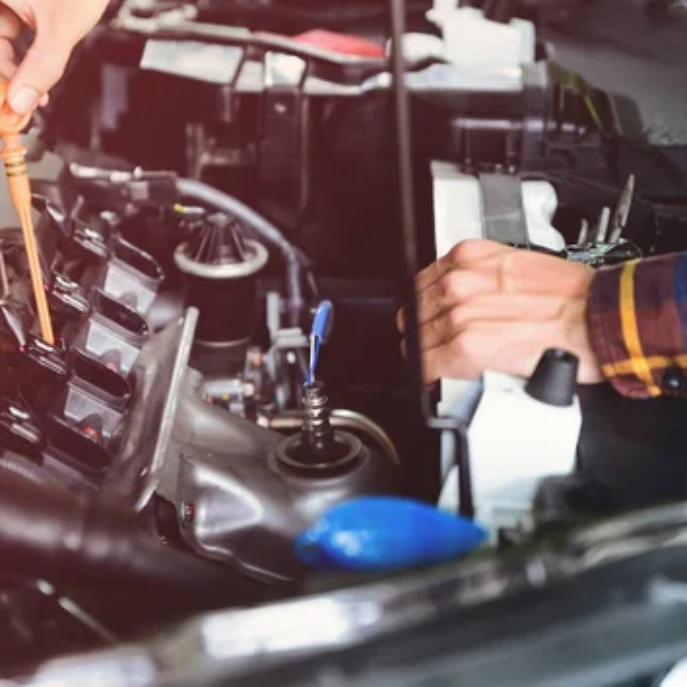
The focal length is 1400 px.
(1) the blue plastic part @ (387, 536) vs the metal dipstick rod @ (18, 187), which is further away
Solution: metal dipstick rod
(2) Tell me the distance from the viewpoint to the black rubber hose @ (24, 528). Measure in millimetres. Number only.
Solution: 741
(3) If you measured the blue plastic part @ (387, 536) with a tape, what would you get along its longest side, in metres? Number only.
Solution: 0.113
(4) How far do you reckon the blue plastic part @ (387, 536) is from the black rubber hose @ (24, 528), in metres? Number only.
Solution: 0.227
